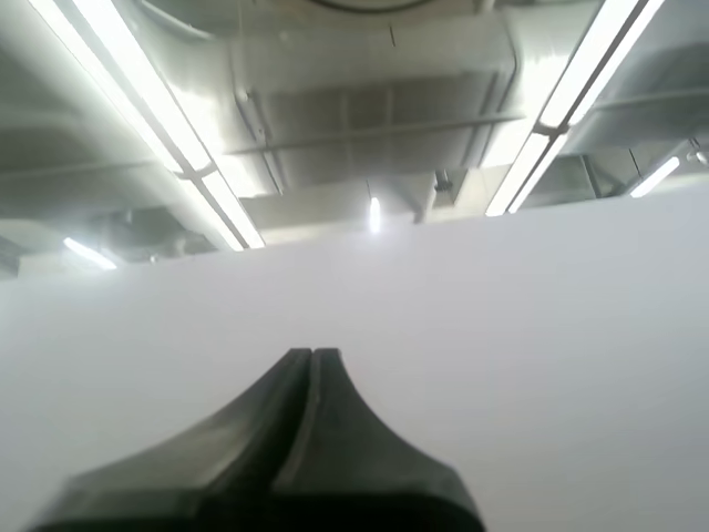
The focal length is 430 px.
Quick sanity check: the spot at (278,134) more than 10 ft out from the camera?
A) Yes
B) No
B
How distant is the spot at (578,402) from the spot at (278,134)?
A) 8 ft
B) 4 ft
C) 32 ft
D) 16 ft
B
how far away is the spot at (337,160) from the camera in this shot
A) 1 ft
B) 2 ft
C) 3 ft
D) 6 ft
D
